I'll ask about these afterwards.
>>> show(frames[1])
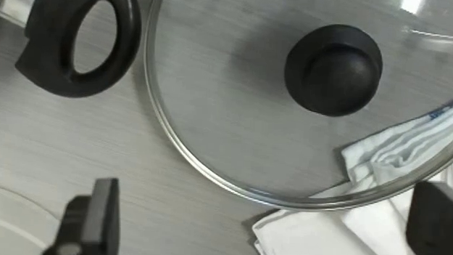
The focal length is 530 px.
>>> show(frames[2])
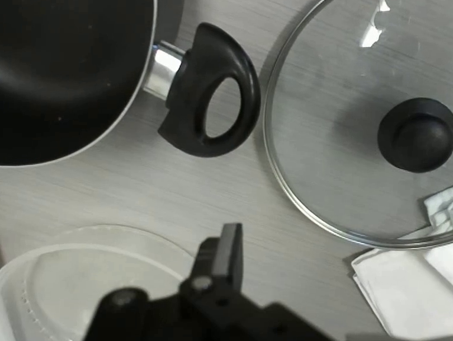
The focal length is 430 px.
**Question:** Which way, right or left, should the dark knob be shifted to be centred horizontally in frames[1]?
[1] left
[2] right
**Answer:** 1

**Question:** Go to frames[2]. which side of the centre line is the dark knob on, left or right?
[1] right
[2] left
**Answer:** 1

